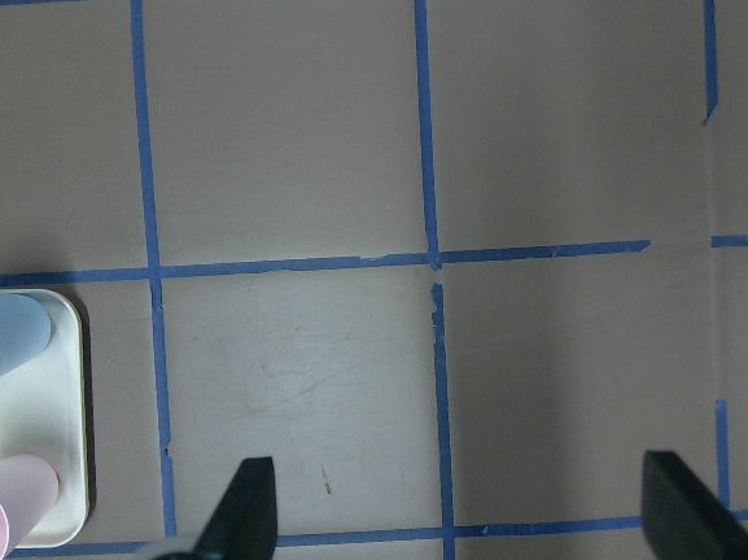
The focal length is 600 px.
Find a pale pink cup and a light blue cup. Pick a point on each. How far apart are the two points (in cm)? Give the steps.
Pale pink cup: pixel (23, 481), depth ≈ 47.4 cm
Light blue cup: pixel (21, 323), depth ≈ 46.8 cm
Offset across the image ≈ 12.6 cm
Depth offset = 47.4 − 46.8 = 0.6 cm
Total distance = √(offset across the image² + depth offset²) = √(12.6² + 0.6²) = 12.6 cm
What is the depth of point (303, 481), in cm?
52.1
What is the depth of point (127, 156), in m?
0.513
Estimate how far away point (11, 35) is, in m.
0.509
